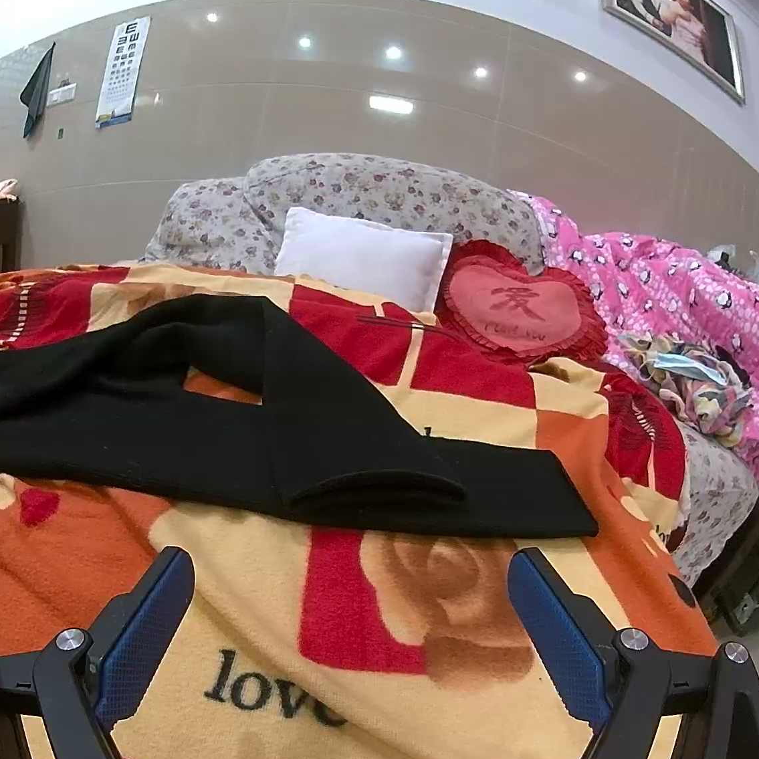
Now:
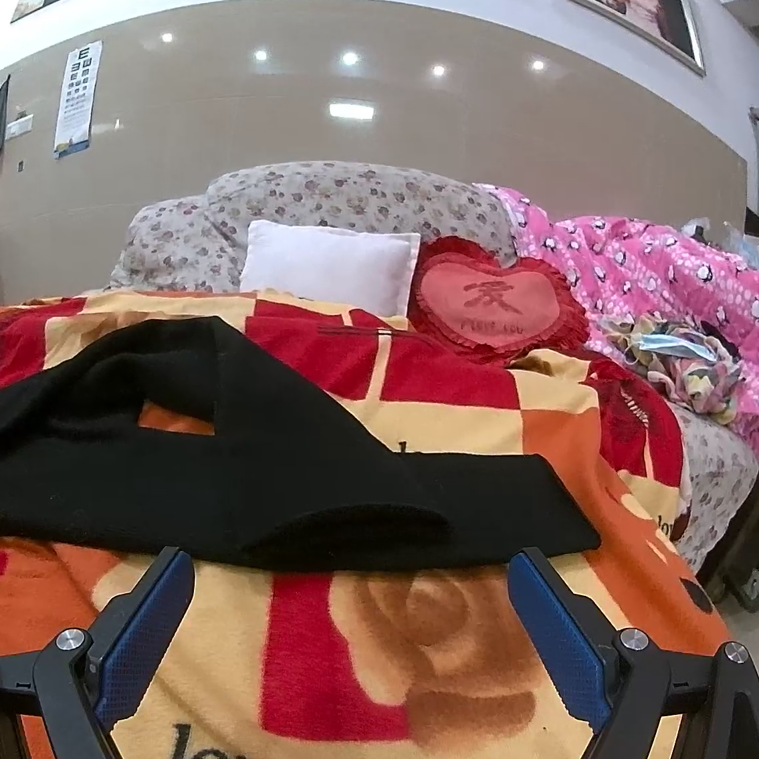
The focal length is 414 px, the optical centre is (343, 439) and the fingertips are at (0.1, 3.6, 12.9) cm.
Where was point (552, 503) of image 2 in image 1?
[558, 492]
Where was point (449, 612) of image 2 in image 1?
[464, 573]
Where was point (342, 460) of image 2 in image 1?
[378, 435]
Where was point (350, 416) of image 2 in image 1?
[383, 399]
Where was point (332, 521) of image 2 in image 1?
[368, 485]
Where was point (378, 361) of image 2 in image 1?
[410, 352]
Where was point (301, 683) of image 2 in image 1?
[334, 619]
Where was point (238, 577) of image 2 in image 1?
[280, 528]
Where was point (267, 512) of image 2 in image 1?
[311, 472]
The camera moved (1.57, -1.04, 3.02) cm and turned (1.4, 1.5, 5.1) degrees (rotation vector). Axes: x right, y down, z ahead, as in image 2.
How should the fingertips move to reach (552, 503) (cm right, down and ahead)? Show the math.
Match in image 1: (558, 492)
Lens distortion: too large to triangulate
Depth ≈ 23.9 cm
Right of the camera ≈ 13.3 cm
Down from the camera ≈ 4.1 cm
From the fingertips = (right, down, depth) - fingertips = (13.3, 4.1, 23.9) - (0.1, 3.6, 12.9) = (13.2, 0.5, 11.0) cm
Between the fingers? no
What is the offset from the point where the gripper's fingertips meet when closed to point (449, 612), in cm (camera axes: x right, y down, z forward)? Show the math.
Match in image 1: (464, 573)
Lens distortion: too large to triangulate
Depth ≈ 18.2 cm
Right of the camera ≈ 5.1 cm
Down from the camera ≈ 8.3 cm
From the fingertips = (right, down, depth) - fingertips = (5.1, 8.3, 18.2) - (0.1, 3.6, 12.9) = (5.0, 4.7, 5.3) cm
Between the fingers? no
